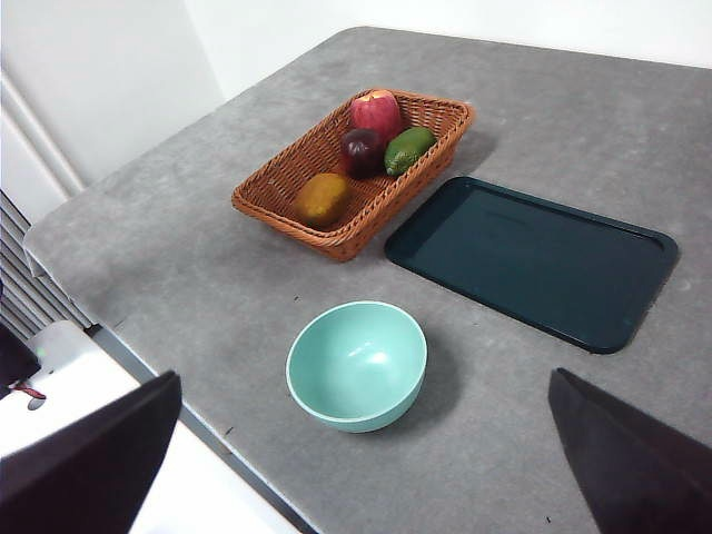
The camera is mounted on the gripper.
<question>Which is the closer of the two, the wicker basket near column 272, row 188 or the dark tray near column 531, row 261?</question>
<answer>dark tray</answer>
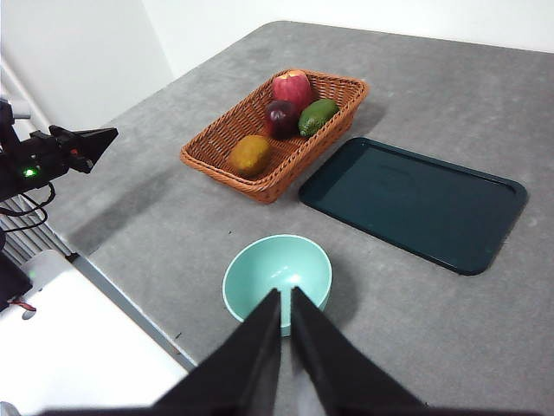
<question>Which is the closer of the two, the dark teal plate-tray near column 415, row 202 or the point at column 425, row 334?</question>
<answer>point at column 425, row 334</answer>
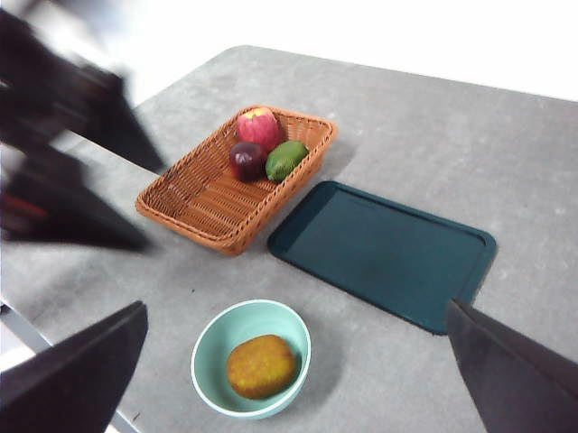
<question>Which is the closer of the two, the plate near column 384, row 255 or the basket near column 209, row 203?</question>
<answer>plate</answer>
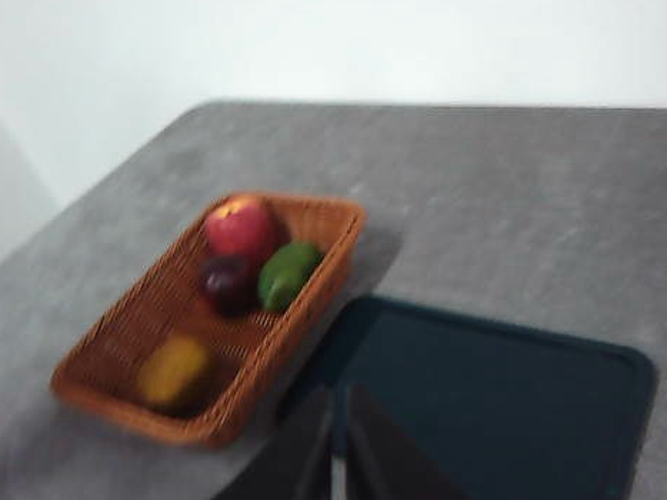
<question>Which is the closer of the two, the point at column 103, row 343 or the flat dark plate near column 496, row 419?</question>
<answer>flat dark plate near column 496, row 419</answer>
